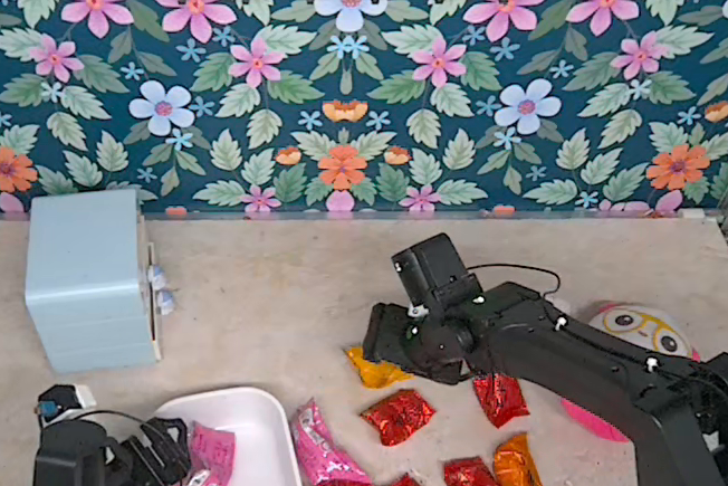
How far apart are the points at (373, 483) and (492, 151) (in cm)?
51.9
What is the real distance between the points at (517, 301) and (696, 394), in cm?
18.8
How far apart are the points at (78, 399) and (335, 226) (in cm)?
52.4
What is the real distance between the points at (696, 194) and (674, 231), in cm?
7.5
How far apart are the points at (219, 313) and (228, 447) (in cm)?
21.9
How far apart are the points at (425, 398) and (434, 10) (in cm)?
48.1
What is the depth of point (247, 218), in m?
1.25
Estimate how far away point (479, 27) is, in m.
1.03
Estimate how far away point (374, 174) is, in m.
1.21
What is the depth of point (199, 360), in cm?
107.1
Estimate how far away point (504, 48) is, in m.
1.05
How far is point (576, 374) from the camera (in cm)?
63.7
